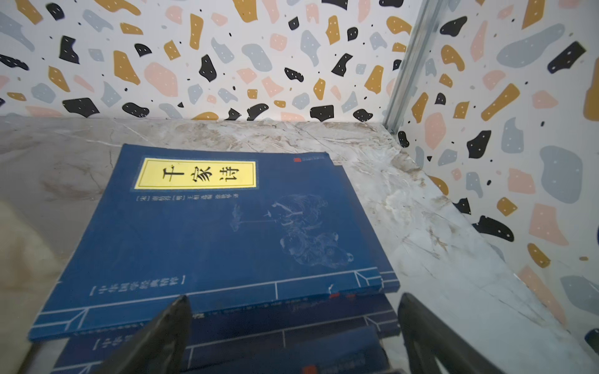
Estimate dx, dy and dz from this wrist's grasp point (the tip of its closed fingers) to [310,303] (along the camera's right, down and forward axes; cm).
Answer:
(0.9, 1.8, 3.7)

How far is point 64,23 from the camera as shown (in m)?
0.35

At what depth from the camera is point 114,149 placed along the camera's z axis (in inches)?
12.97

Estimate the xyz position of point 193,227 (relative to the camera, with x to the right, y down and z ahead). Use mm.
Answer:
(-72, 27, 150)

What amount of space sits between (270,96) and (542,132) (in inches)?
16.68

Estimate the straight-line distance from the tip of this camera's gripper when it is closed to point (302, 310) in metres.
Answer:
0.04

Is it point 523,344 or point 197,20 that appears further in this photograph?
point 197,20

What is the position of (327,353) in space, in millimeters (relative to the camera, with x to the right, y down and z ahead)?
(16, 76, 102)

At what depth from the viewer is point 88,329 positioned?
106mm

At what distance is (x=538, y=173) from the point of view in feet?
0.84

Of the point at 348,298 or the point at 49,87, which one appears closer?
the point at 348,298

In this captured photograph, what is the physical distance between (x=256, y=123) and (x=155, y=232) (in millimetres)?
318

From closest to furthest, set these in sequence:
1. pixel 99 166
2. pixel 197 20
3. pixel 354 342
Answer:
pixel 354 342
pixel 99 166
pixel 197 20

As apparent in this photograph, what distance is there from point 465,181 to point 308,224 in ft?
1.09

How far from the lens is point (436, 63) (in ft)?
1.30

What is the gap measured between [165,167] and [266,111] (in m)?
0.33

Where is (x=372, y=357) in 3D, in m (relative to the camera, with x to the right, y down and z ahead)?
(0.038, 0.077, 0.101)

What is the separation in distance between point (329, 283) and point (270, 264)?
0.125 ft

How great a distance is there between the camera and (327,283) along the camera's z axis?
0.414 ft

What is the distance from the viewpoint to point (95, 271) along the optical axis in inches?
4.89

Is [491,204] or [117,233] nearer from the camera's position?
[117,233]

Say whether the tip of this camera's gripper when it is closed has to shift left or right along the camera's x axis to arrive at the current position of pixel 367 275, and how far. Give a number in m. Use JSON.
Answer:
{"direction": "right", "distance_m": 0.044}

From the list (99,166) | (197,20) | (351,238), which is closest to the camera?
(351,238)

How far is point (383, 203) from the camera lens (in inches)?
11.21

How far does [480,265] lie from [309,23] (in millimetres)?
428

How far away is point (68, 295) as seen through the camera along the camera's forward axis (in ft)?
0.38

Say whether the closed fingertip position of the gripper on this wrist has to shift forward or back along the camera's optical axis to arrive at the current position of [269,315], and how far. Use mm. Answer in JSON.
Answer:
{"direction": "forward", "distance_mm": 31}
